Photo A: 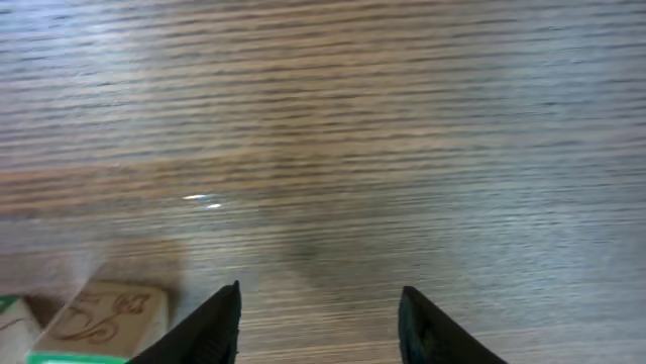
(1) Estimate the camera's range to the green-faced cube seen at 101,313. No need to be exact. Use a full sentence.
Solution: The green-faced cube seen at 101,313 is at a depth of 11 cm.
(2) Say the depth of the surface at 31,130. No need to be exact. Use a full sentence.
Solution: Looking through the camera, the surface at 31,130 is about 10 cm away.
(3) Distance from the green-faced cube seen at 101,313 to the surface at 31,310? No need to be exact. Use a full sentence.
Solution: From the surface at 31,310 to the green-faced cube seen at 101,313 it is 4 cm.
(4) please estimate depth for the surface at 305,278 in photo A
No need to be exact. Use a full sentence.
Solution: The surface at 305,278 in photo A lies at roughly 13 cm from the camera.
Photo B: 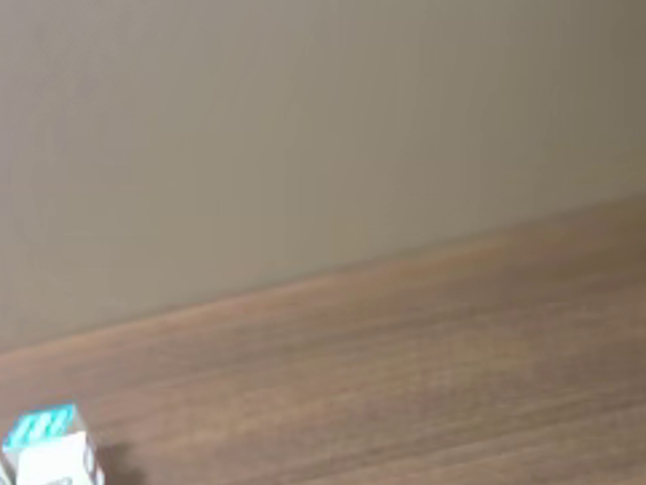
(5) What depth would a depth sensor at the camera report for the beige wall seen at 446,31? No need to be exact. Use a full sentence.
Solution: The beige wall seen at 446,31 is at a depth of 59 cm.
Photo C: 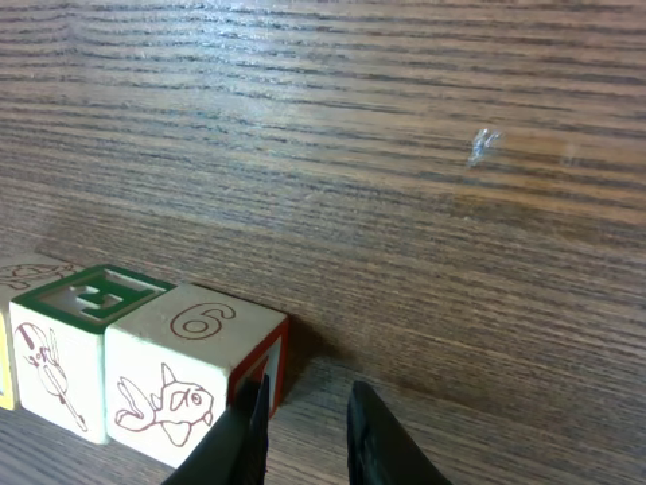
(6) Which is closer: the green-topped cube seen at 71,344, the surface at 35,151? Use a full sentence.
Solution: In the comparison between the green-topped cube seen at 71,344 and the surface at 35,151, the closer to the camera is the green-topped cube seen at 71,344.
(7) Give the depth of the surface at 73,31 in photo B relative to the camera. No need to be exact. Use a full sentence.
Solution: The depth of the surface at 73,31 in photo B is 58 cm.
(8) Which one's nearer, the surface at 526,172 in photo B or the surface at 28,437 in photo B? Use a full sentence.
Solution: Between the surface at 526,172 in photo B and the surface at 28,437 in photo B, the lens is nearest to the surface at 28,437 in photo B.
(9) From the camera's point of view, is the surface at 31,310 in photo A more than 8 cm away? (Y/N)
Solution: Y
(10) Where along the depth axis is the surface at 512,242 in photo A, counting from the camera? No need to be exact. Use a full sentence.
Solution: From the lens, the surface at 512,242 in photo A is about 13 cm away.
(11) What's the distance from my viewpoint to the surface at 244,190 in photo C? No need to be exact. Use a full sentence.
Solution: The camera sees the surface at 244,190 in photo C at a depth of 10 cm.
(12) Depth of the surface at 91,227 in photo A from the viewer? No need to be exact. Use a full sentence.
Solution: The distance between the lens and the surface at 91,227 in photo A is 11 cm.
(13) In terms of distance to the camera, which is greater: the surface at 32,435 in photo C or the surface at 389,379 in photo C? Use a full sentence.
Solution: Comparing the surface at 32,435 in photo C with the surface at 389,379 in photo C, the object at greater depth is the surface at 32,435 in photo C.
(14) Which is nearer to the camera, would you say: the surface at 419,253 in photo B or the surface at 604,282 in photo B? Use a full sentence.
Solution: Checking the surface at 419,253 in photo B against the surface at 604,282 in photo B, the one with less depth is the surface at 604,282 in photo B.
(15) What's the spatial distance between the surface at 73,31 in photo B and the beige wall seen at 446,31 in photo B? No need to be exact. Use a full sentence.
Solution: The beige wall seen at 446,31 in photo B lies at a distance from the surface at 73,31 in photo B of about 24 cm.
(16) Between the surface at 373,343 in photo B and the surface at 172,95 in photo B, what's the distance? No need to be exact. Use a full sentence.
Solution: The straight-line distance between the surface at 373,343 in photo B and the surface at 172,95 in photo B is 21 cm.
